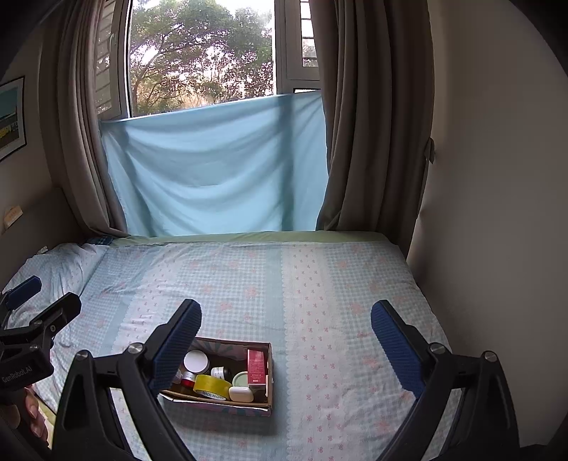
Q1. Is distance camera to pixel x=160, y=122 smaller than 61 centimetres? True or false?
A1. False

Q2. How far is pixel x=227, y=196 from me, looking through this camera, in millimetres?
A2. 1141 millimetres or so.

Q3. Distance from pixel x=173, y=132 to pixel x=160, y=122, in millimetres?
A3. Roughly 100 millimetres.

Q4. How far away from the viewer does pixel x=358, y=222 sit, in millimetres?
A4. Somewhere near 1037 millimetres.

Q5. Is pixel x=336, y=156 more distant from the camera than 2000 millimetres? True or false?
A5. False

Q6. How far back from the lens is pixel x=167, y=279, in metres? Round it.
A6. Close to 0.80 metres.

